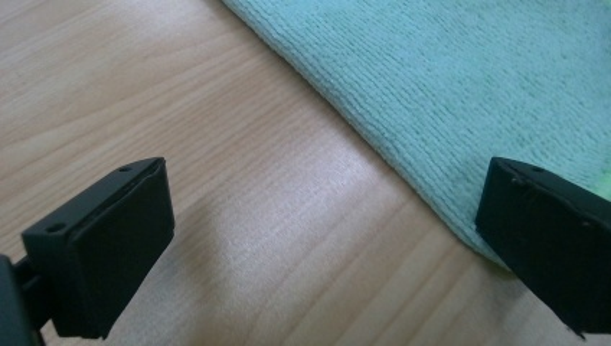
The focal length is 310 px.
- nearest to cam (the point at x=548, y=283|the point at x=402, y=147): the point at x=548, y=283
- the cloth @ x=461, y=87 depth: 11 centimeters
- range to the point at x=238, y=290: 9 centimeters
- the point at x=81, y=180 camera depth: 11 centimeters
